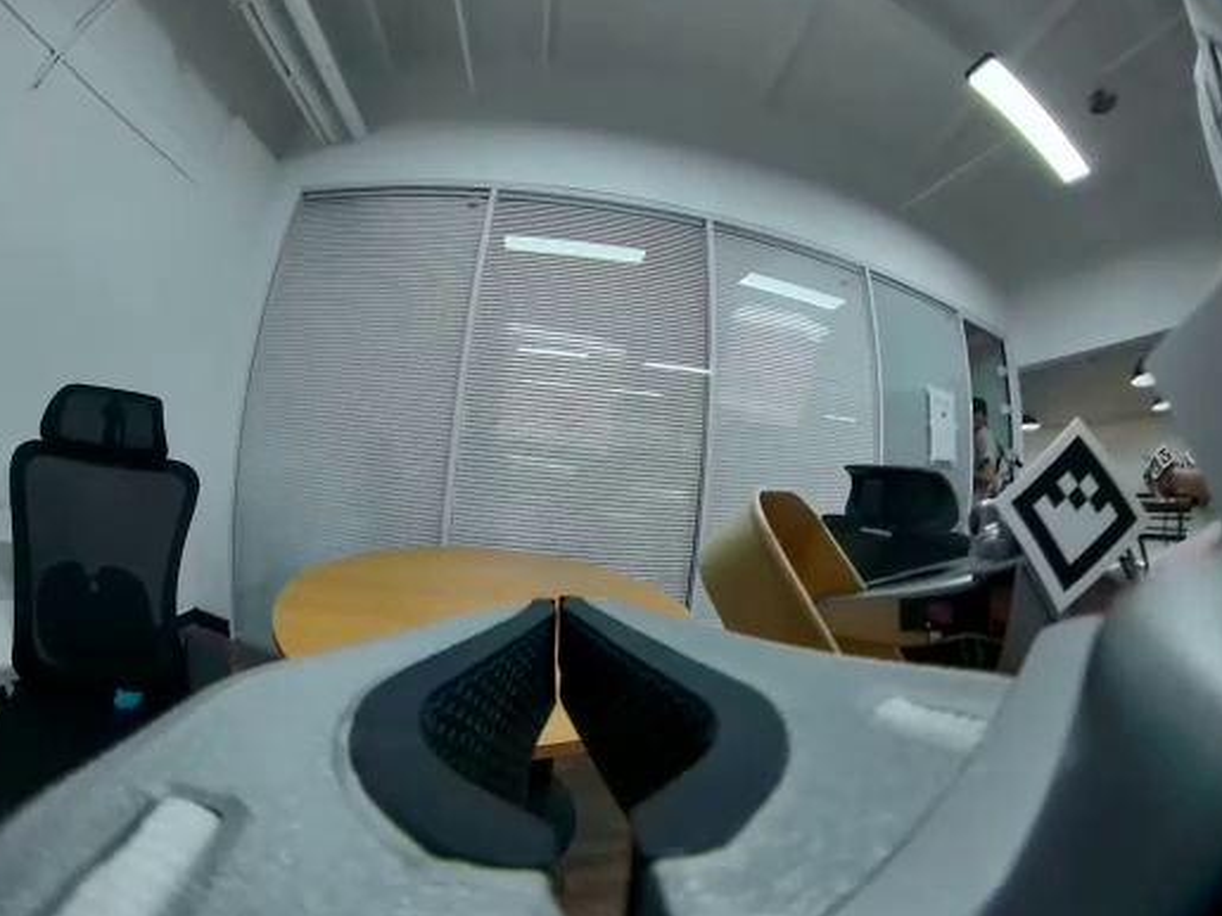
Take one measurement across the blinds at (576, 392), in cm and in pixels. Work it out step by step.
Physical span ≈ 109.0 cm
Opposite edges: (463, 378), (706, 409)
Span in pixels = sqrt((706 - 463)^2 + (409 - 378)^2) = 245 px
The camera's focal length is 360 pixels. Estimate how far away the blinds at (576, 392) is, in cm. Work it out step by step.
Depth = focal length * physical span / span in pixels = 360 * 109.0 / 245 = 160.2 cm
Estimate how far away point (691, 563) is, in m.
1.51
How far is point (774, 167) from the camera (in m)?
1.76
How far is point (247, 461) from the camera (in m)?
1.37
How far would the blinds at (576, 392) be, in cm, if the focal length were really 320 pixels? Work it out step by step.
Depth = focal length * physical span / span in pixels = 320 * 109.0 / 245 = 142.4 cm
